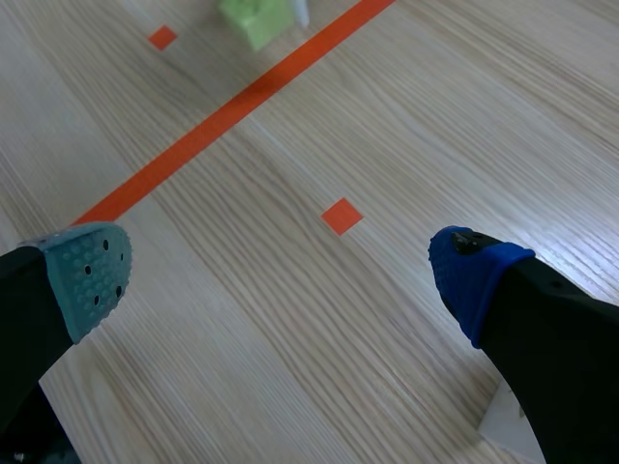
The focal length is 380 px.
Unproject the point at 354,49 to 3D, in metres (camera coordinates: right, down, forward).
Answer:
(0.030, -0.138, 0.288)

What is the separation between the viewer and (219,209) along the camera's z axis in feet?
0.839

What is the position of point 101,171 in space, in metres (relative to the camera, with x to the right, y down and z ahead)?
(-0.157, -0.043, 0.274)

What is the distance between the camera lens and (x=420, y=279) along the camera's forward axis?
0.227 m

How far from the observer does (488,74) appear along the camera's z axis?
26.9cm

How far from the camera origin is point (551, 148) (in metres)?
0.246

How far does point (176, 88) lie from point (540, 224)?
275 mm

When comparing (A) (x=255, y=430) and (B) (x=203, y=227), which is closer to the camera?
(A) (x=255, y=430)

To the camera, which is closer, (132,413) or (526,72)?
(132,413)

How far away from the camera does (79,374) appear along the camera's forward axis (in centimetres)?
22.8

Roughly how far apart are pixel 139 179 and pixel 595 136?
12.26 inches

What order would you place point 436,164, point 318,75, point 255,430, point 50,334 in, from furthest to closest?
1. point 318,75
2. point 436,164
3. point 255,430
4. point 50,334

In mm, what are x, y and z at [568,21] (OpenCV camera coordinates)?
(188, -155, 277)

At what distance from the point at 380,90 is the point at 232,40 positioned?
129 mm

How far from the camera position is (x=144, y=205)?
10.31 inches

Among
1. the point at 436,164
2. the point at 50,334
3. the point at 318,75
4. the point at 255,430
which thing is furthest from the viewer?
the point at 318,75

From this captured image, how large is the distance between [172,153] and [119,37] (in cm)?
13.3

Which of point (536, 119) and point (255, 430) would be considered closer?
point (255, 430)

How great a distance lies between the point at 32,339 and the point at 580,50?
0.349 metres

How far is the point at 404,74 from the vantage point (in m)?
0.276

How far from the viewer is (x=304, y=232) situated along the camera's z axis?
0.244 m

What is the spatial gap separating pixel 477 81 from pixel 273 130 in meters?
0.150

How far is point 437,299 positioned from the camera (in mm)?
223
